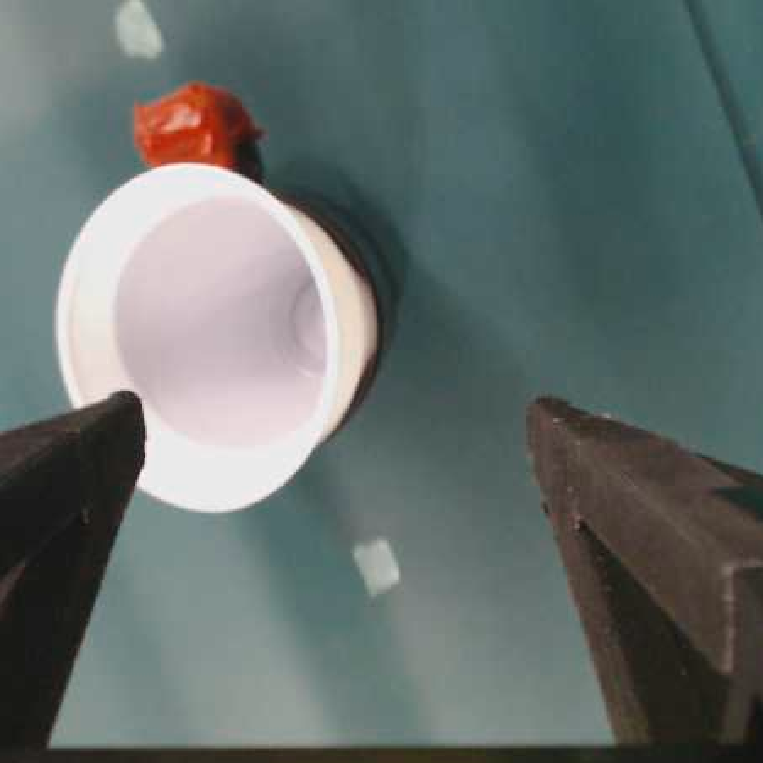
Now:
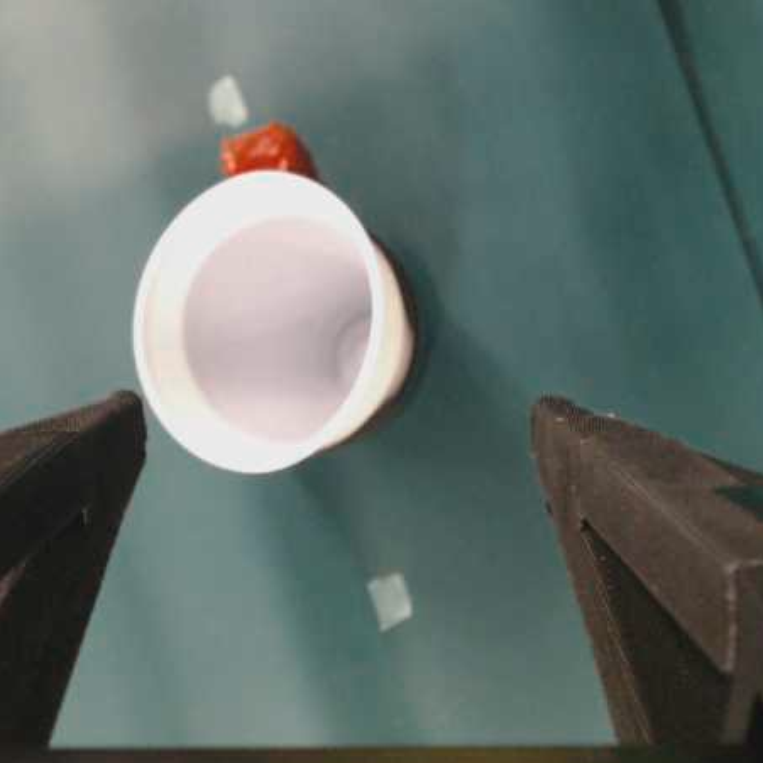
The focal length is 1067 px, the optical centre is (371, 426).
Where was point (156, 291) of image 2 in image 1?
[79, 298]
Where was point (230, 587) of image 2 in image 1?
[207, 567]
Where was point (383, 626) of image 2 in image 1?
[371, 594]
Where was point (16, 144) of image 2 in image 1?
out of view
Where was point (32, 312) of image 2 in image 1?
out of view
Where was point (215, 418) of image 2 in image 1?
[164, 434]
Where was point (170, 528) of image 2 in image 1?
[135, 510]
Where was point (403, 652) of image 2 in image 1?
[394, 620]
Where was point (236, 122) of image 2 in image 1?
[150, 54]
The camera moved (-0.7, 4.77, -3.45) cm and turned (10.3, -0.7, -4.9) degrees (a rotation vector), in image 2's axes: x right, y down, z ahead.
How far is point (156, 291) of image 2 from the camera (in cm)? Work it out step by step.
In image 1: (79, 298)
Lens distortion: small
Corrected for the turn = (79, 298) rotated by (-10.3, 0.7, 4.9) degrees = (99, 467)
Shift in y = 467 - 291 = 176 px
Pixels from centre = 467 - 426 = 41 px
Depth = (focal length * move down - pixels from centre * move ahead) / shift = (1067 * 4.77 - 41 * (-3.45)) / 176 = (5089.59 - (-141.45)) / 176 = 5231.04 / 176 = 29.7 cm
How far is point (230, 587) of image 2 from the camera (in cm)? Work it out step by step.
In image 1: (207, 567)
Lens distortion: small
Corrected for the turn = (207, 567) rotated by (-10.3, 0.7, 4.9) degrees = (194, 754)
Shift in y = 754 - 587 = 167 px
Pixels from centre = 754 - 426 = 328 px
Depth = (focal length * move down - pixels from centre * move ahead) / shift = (1067 * 4.77 - 328 * (-3.45)) / 167 = (5089.59 - (-1131.6)) / 167 = 6221.19 / 167 = 37.3 cm
